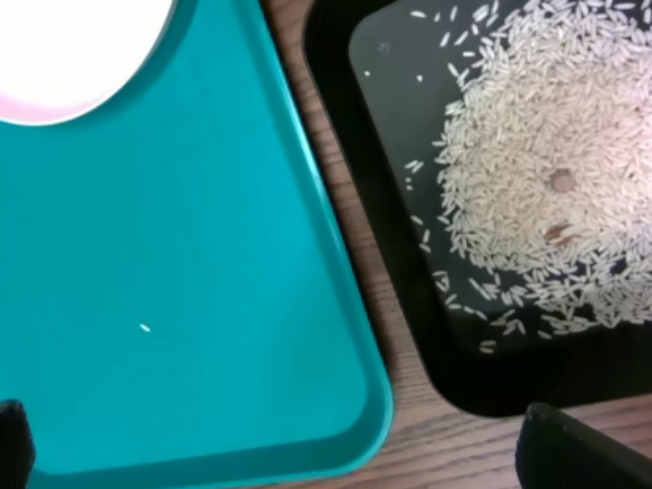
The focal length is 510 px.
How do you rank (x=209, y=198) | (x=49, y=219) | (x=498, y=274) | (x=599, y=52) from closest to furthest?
(x=599, y=52)
(x=498, y=274)
(x=209, y=198)
(x=49, y=219)

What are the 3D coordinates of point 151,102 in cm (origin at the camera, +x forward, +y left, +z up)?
(26.0, 9.2, 7.5)

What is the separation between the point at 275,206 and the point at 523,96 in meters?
0.122

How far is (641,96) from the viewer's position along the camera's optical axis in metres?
0.211

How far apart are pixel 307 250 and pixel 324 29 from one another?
0.105 metres

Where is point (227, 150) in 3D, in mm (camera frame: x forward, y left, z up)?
(257, 51, 48)

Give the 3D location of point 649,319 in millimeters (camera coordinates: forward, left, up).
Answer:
(232, -137, -32)

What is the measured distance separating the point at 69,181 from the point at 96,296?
71mm

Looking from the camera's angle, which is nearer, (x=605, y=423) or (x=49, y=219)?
(x=605, y=423)

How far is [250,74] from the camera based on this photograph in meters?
0.245

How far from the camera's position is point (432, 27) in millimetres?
223

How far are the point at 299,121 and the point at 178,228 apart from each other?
0.306 feet

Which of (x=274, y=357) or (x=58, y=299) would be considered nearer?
(x=274, y=357)

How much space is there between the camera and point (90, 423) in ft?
1.066

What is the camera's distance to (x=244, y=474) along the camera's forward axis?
0.290 metres

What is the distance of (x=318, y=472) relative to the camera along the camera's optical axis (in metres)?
0.274

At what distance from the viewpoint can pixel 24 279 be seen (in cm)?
30.9

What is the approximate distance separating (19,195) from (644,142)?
0.324 m

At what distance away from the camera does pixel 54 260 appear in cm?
29.9

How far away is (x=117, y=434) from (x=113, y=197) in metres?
0.159

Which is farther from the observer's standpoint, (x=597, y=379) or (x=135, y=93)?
(x=135, y=93)

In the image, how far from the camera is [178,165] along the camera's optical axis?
10.44 inches

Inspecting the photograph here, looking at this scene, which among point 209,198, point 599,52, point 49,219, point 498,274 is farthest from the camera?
point 49,219
